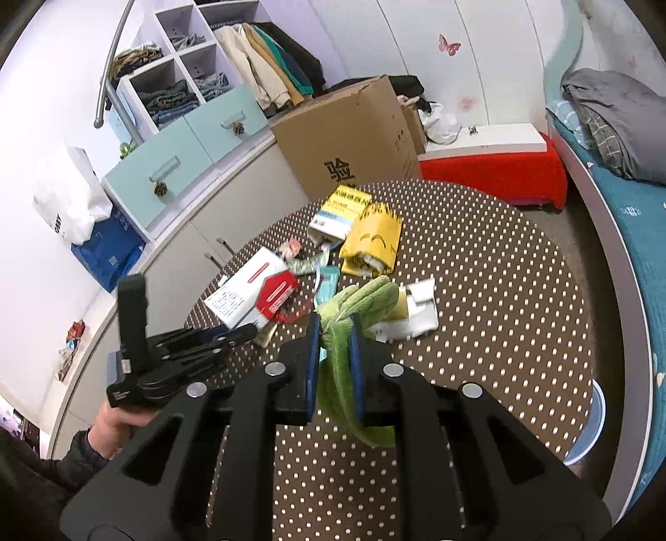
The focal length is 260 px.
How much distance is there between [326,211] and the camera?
35.6 cm

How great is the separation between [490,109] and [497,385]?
1.492m

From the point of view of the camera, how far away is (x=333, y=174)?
3.333ft

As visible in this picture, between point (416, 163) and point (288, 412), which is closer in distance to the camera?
point (288, 412)

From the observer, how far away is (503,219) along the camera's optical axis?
266 mm

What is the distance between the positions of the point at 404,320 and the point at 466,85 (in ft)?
4.703

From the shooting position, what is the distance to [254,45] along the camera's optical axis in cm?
86.1

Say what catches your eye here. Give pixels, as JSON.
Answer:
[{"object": "green cloth", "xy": [358, 299]}]

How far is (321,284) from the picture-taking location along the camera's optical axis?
12.35 inches

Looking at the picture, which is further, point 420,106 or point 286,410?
point 420,106

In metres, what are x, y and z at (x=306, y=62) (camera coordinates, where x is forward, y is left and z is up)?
(1.052, 0.148, 1.013)

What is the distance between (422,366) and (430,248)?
145 millimetres

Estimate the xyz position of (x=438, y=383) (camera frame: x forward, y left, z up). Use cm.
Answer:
(18.1, -8.5, -10.5)

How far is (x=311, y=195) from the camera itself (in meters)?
1.157

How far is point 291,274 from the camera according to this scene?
0.309 m

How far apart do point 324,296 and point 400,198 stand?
0.666 ft

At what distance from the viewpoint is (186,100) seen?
0.736 metres

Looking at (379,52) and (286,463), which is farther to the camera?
(379,52)
